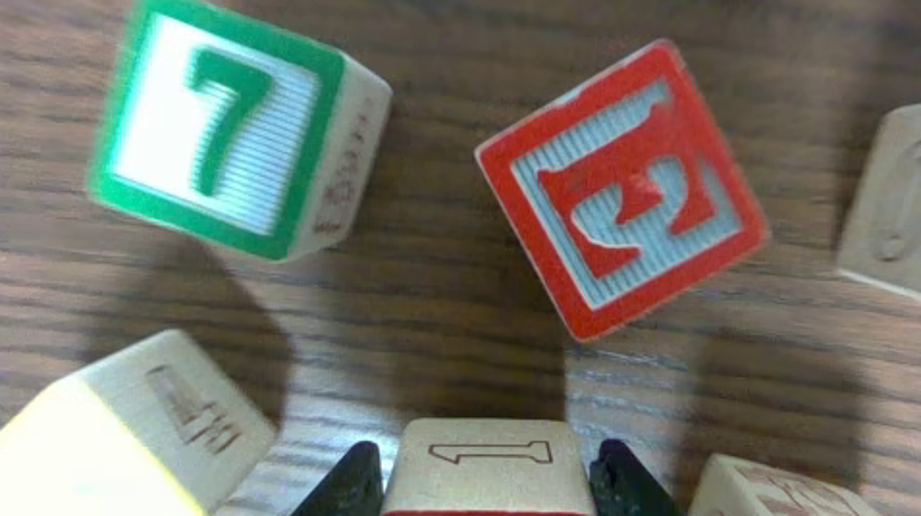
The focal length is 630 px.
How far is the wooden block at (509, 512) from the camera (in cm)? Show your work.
Real size ≈ 2.7 cm
Endpoints: (382, 512), (594, 512)
Apparent size = 594 − 382 = 212 px
Depth = focal length × real size / apparent size = 630 × 2.7 / 212 = 8.0 cm
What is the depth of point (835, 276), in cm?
11.1
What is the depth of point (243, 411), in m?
0.116
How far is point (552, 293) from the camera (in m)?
0.083
